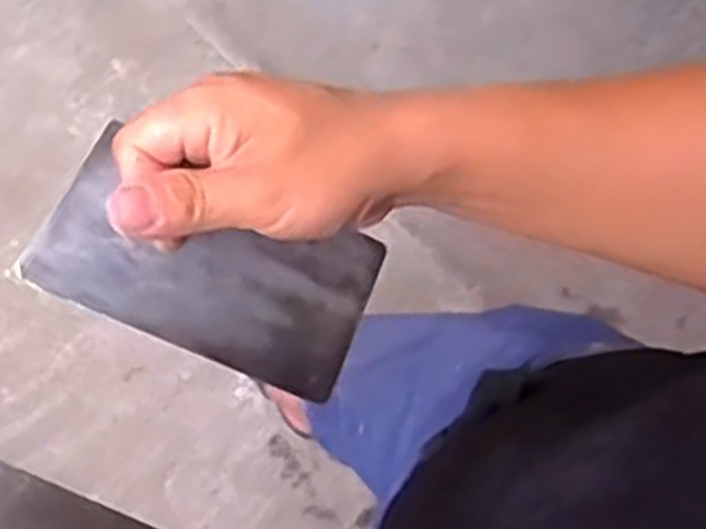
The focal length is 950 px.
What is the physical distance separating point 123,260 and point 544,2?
1.492m

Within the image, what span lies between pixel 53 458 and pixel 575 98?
1.153m

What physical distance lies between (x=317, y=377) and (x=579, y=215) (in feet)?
0.406

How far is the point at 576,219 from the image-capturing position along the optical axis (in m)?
0.405

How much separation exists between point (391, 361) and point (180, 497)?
2.176 feet

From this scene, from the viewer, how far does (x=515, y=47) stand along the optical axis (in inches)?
65.45

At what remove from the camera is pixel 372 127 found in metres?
0.356

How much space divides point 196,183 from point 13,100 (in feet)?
4.055

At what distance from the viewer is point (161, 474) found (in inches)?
53.82

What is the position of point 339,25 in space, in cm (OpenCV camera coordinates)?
(-2.7, -39.0, 157.5)

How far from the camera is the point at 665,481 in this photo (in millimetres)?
307

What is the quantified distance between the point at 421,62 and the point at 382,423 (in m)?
0.928

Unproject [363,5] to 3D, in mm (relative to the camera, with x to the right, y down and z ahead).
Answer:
(11, -427, 1594)

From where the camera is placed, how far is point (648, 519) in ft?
1.004

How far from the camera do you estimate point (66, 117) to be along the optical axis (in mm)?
1434

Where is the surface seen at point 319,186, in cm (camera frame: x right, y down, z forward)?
(-1.3, -2.9, 35.0)

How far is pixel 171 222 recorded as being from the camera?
0.342 m

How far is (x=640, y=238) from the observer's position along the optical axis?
0.408 m
